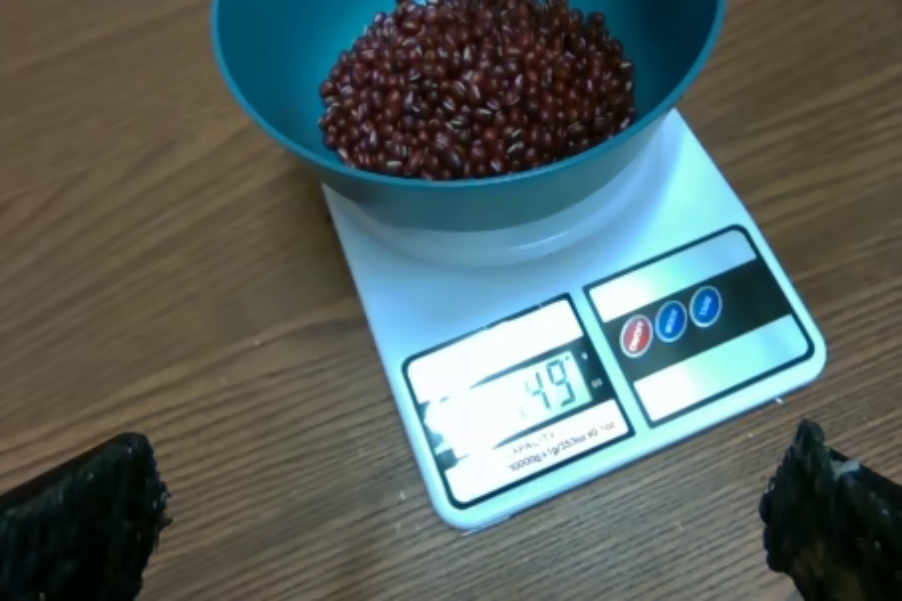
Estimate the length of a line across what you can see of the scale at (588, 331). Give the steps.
Physical span: about 15.0 cm
Edge pixels: (386, 365), (758, 229)
Apparent span = sqrt((758 - 386)^2 + (365 - 229)^2) = 396 px
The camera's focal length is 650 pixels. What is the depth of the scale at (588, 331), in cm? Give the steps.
Depth = focal length * physical span / apparent span = 650 * 15.0 / 396 = 24.6 cm
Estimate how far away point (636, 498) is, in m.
0.23
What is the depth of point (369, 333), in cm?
26.3
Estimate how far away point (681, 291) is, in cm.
24.0
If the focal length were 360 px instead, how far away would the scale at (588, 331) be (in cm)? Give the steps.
Depth = focal length * physical span / apparent span = 360 * 15.0 / 396 = 13.6 cm
